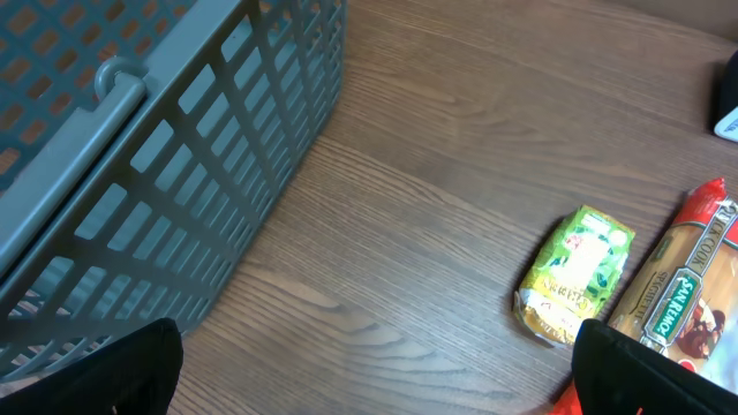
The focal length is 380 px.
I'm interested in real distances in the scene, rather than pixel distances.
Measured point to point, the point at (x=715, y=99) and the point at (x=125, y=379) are 0.641 metres apart.
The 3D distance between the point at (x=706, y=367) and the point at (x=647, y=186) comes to 0.191 metres.
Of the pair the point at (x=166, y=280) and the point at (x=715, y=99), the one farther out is the point at (x=715, y=99).
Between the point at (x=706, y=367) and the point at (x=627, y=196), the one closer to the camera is the point at (x=706, y=367).
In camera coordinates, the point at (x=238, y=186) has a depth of 0.288 metres.
